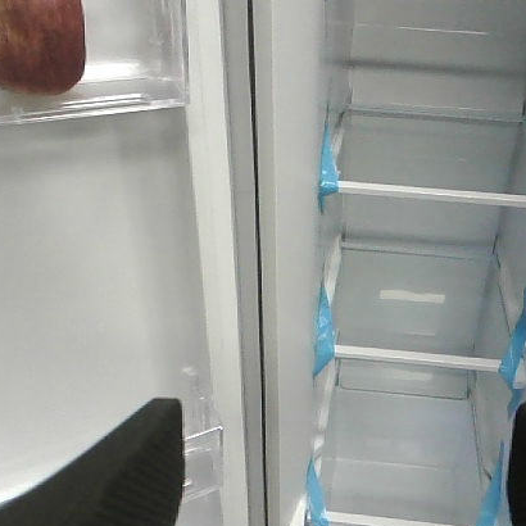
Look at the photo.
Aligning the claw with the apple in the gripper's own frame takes 17.6 centimeters to the left and 7.0 centimeters up.
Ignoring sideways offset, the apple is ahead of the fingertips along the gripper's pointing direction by 27.5 centimeters.
